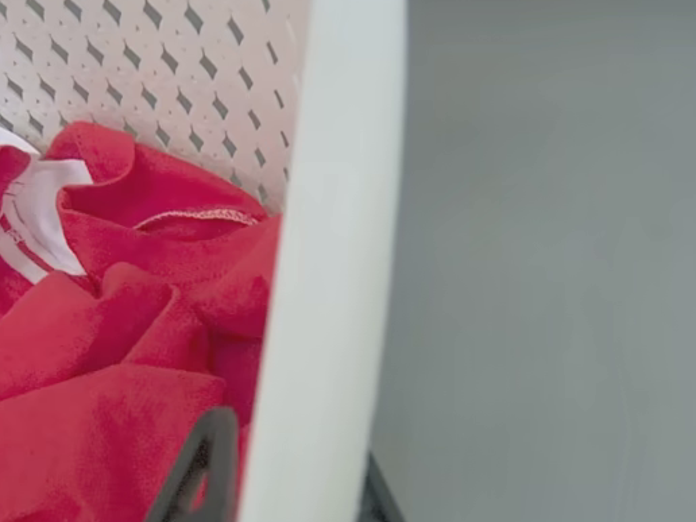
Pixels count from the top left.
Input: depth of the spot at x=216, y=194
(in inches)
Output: Around 8.0 inches.
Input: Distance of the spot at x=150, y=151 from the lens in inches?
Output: Around 8.0 inches.
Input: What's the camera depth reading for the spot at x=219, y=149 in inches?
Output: Around 7.9 inches.
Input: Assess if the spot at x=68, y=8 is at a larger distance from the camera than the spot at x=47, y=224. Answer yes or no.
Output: No.
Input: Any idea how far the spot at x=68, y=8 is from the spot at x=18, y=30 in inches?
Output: Around 0.8 inches.
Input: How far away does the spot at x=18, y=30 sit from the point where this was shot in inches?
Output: Around 7.1 inches.
